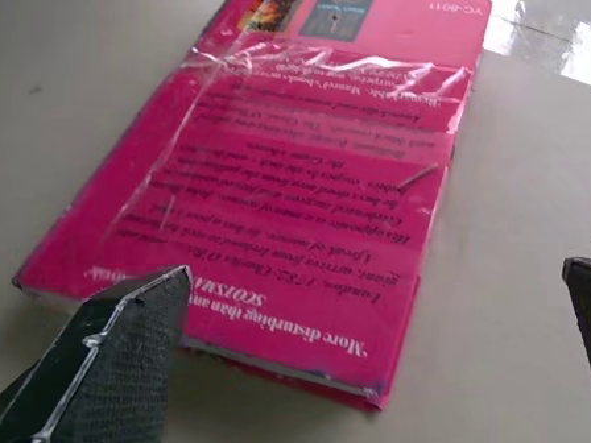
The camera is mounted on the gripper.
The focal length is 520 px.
In terms of distance to the camera, between the point at <186, 235> and the point at <540, 38> the larger belongs to the point at <540, 38>.
Seen from the camera, the point at <251, 319> lies at a depth of 147 millimeters.
From the lens, the point at <305, 220> is about 166 millimeters away.
In camera coordinates, the point at <377, 367> has a depth of 137 millimeters.
In this image, the depth of the point at <373, 150> is roughly 182 millimeters.
